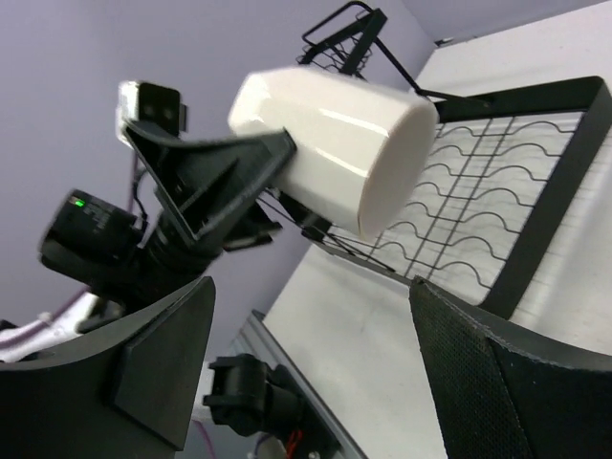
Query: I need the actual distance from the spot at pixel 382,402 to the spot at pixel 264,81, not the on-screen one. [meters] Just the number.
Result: 0.404
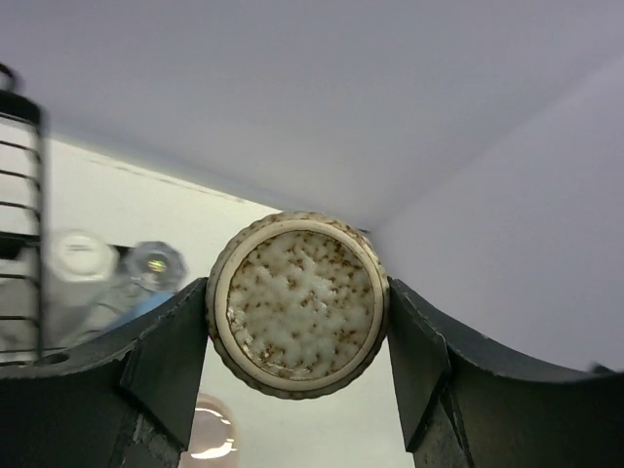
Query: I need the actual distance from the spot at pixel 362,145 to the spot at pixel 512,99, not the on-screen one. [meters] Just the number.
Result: 0.335
